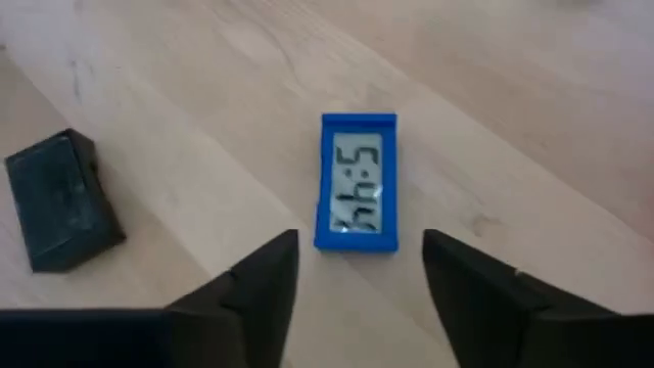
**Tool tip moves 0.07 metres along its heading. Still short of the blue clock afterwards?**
no

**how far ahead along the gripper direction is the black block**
0.041 metres

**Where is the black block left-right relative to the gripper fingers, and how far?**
left 0.132 metres

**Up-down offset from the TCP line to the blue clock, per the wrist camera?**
up 0.006 metres

